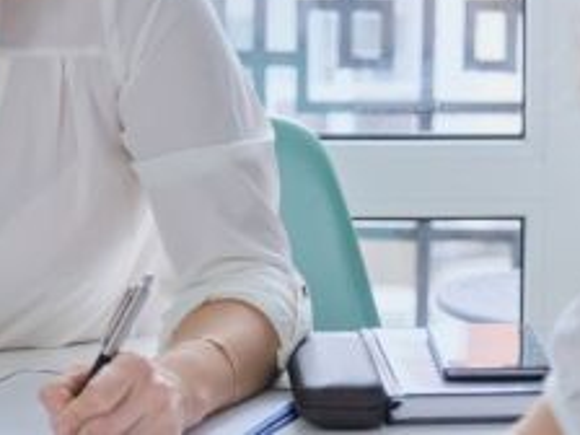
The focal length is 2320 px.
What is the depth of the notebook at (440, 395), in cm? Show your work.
Edge pixels: (382, 382), (541, 382)
True size ≈ 10.9 cm
Apparent size = 541 − 382 = 159 px
Depth = focal length × true size / apparent size = 2320 × 10.9 / 159 = 159.0 cm
